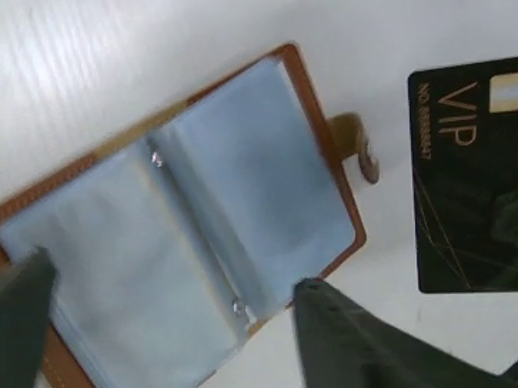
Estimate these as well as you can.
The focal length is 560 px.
Q1. Panning which way, left or right, would be sensible if you want the wallet centred in the shot? Answer in JSON.
A1. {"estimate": "left"}

Q2. Were the wrist camera rolled upside down about its lens axis, would the wallet show up to the right or left of the black card located at (498, 121)? Answer in JSON.
A2. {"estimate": "right"}

Q3. If you slide a card upward over the picture from the bottom, which of the wallet or the black card located at (498, 121) disappears later? Answer in JSON.
A3. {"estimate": "the black card"}

Q4. Printing this photo line by line beginning at the top, would the black card located at (498, 121) start printing later than the wallet? Answer in JSON.
A4. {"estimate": "no"}

